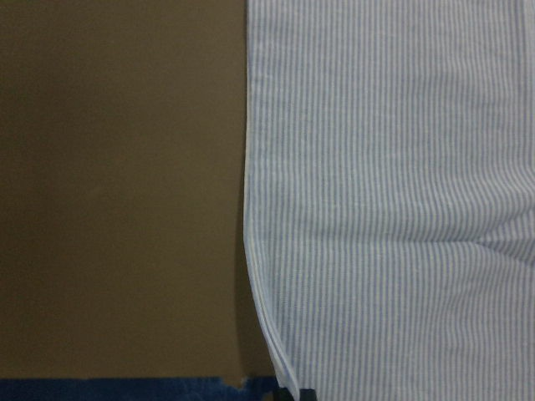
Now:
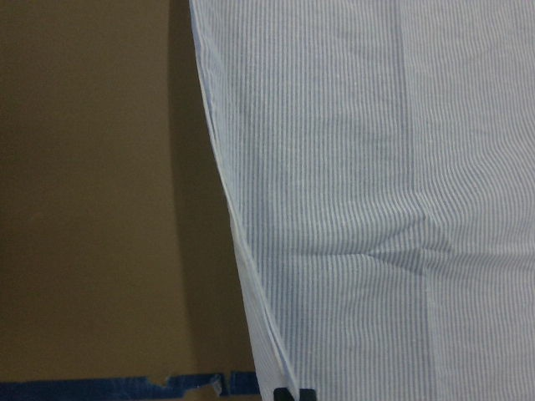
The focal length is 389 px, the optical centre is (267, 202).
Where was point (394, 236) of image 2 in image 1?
[510, 221]
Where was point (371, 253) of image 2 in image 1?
[480, 241]
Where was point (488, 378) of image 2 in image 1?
out of view
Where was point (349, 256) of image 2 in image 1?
[454, 243]
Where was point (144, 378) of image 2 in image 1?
[217, 379]
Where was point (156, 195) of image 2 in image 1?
[229, 169]
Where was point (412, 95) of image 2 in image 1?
[531, 49]
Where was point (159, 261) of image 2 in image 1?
[233, 245]
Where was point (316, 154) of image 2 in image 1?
[415, 120]
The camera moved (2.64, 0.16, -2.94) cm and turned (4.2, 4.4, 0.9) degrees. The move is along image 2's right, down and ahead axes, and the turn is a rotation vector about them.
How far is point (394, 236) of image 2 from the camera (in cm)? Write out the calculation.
Same point in image 1: (510, 221)
Lens distortion: small
With the camera's turn undone = (510, 221) rotated by (-4.2, -4.4, -0.9) degrees = (472, 245)
Parallax in x = 472 - 394 = 78 px
Pixels from centre = 472 - 267 = 205 px
Depth = (focal length * move right - pixels from centre * move ahead) / parallax = (389 * 2.64 - 205 * (-2.94)) / 78 = (1026.96 - (-602.7)) / 78 = 1629.66 / 78 = 20.9 cm
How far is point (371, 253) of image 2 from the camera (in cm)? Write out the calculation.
Same point in image 1: (480, 241)
Lens distortion: small
With the camera's turn undone = (480, 241) rotated by (-4.2, -4.4, -0.9) degrees = (445, 265)
Parallax in x = 445 - 371 = 74 px
Pixels from centre = 445 - 267 = 178 px
Depth = (focal length * move right - pixels from centre * move ahead) / parallax = (389 * 2.64 - 178 * (-2.94)) / 74 = (1026.96 - (-523.32)) / 74 = 1550.28 / 74 = 20.9 cm
